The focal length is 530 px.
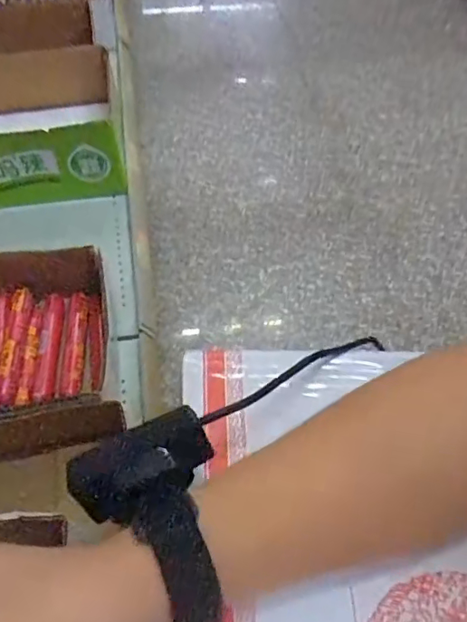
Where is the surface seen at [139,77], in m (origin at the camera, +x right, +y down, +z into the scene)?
(-0.240, -0.596, 1.383)

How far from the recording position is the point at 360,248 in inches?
44.32

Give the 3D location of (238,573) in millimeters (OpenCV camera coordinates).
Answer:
(2, 125, 247)

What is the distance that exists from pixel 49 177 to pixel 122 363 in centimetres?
38.0

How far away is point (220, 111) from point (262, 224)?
0.428 metres

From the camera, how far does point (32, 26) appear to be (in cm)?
127.3

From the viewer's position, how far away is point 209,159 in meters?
1.288

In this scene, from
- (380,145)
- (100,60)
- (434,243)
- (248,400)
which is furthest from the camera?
(380,145)

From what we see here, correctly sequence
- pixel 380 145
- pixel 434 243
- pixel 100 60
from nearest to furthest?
pixel 100 60 → pixel 434 243 → pixel 380 145

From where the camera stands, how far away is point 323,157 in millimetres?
1284

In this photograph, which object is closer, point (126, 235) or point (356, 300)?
point (126, 235)

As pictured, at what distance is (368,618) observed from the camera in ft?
0.883

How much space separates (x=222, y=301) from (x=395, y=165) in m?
0.570

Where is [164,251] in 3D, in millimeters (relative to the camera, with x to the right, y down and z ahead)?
(-145, -124, 1114)

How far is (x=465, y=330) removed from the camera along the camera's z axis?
39.18 inches

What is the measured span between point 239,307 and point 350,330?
0.714ft

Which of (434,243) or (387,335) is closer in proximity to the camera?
(387,335)

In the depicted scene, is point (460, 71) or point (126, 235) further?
point (460, 71)

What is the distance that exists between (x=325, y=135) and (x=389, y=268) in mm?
416

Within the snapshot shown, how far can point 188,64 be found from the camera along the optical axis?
1442 millimetres

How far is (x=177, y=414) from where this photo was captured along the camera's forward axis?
0.269m

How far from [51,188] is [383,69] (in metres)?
0.994

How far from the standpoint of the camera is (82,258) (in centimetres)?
77.6
